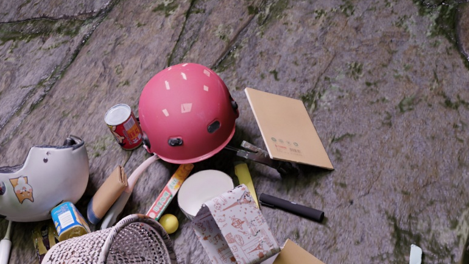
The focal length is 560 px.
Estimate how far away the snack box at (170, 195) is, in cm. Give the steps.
Edge pixels: (189, 163), (151, 218)
True size parallel to the image plane ≈ 13.8 cm
Apparent size = √((189 − 151)² + (218 − 163)²) = 67 px
Distance from the camera = focal length × true size ÷ apparent size = 560 × 13.8 ÷ 67 = 115.3 cm
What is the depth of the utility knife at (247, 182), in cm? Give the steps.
Edge pixels: (243, 162), (259, 209)
True size parallel to the image plane ≈ 9.9 cm
Apparent size = √((259 − 243)² + (209 − 162)²) = 50 px
Distance from the camera = focal length × true size ÷ apparent size = 560 × 9.9 ÷ 50 = 110.9 cm
